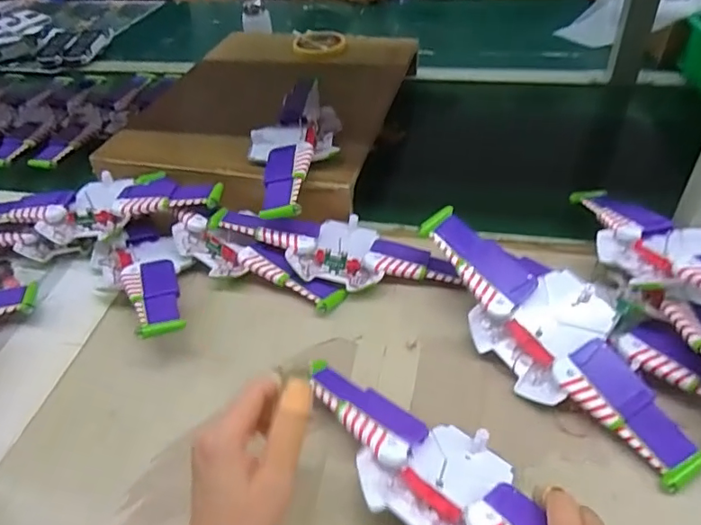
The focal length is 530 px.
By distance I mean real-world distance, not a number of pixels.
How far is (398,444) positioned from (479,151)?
1.12 meters

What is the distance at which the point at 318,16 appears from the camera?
49.64 inches

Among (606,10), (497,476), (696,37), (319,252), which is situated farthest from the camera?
(606,10)

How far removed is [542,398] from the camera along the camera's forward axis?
44.8 cm

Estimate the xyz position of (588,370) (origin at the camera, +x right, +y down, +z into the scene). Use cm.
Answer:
(19.6, 8.9, 43.5)

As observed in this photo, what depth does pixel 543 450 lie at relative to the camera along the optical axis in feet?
1.39

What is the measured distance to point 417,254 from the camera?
22.46 inches

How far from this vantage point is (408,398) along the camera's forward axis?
1.536 feet

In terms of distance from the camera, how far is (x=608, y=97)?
2.987ft

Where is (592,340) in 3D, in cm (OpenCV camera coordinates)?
(20.3, 6.5, 44.5)

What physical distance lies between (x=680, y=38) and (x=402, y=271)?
690mm

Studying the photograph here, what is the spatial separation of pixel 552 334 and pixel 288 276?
0.26 meters

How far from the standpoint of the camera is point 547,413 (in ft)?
1.46

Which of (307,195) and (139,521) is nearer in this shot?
(139,521)

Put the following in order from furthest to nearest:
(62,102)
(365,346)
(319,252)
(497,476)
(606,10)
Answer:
(606,10) → (62,102) → (319,252) → (365,346) → (497,476)

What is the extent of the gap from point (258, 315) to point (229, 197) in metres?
0.21

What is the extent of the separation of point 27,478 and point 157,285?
0.20 m

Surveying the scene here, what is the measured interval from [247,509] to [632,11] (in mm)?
865

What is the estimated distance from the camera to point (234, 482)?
310mm

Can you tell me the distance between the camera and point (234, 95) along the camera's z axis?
0.86 meters

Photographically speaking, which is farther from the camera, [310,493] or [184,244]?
[184,244]

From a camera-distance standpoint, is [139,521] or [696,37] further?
[696,37]

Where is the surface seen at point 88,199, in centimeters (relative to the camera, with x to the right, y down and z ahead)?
(-30.4, -7.4, 61.5)
